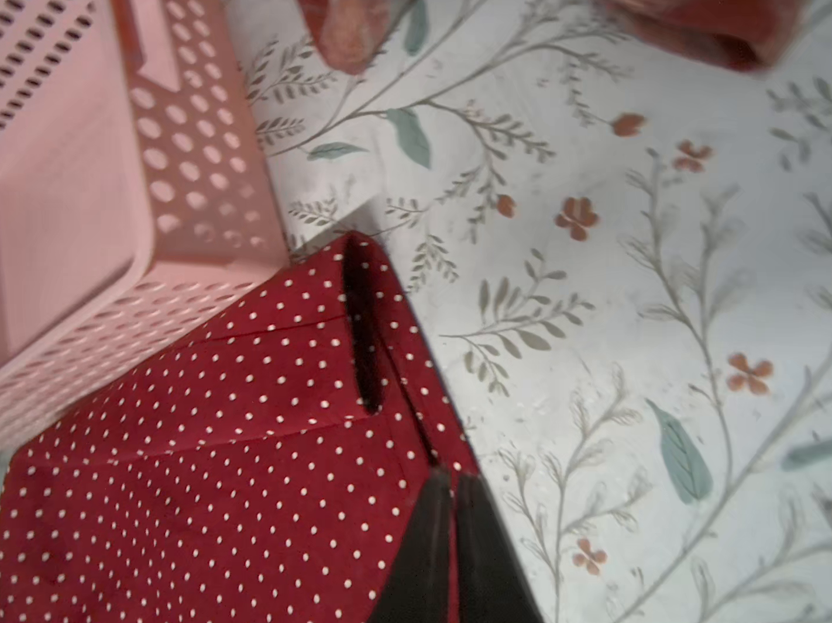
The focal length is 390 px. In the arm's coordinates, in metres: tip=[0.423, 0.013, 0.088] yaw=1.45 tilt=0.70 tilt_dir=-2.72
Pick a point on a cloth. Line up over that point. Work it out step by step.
Cloth: pixel (212, 501)
Spot straight below the gripper: (540, 422)
Gap right in the image ≈ -0.206 m
Gap up in the image ≈ -0.064 m
Image right, in the arm's axes = (cos(yaw), sin(yaw)) = (cos(1.45), sin(1.45)) = (0.121, 0.993)
Image up, in the arm's axes = (-sin(yaw), cos(yaw)) = (-0.993, 0.121)
Move = gap right * image right + gap up * image up = -0.206 * (0.121, 0.993) + (-0.064) * (-0.993, 0.121) = (0.039, -0.212) m
Goal = tip + move = (0.423, 0.013) + (0.039, -0.212) = (0.462, -0.199) m
Length of the move = sqrt(0.039^2 + (-0.212)^2) = 0.216 m
Already lined up (within 0.02 m)? 0.216 >= 0.02, so no
